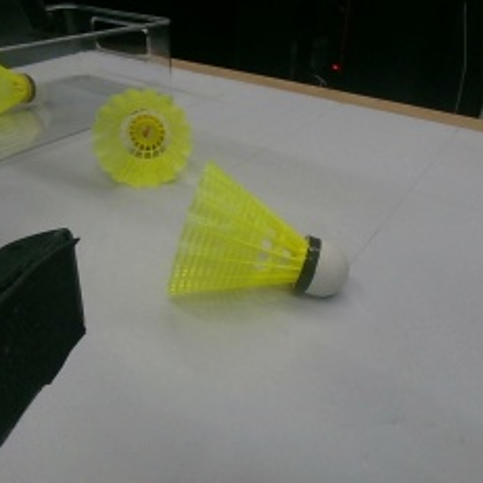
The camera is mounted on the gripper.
What width must the gripper clear to close on the yellow shuttlecock seen at (141, 126) (cm)?
Answer:
6.3
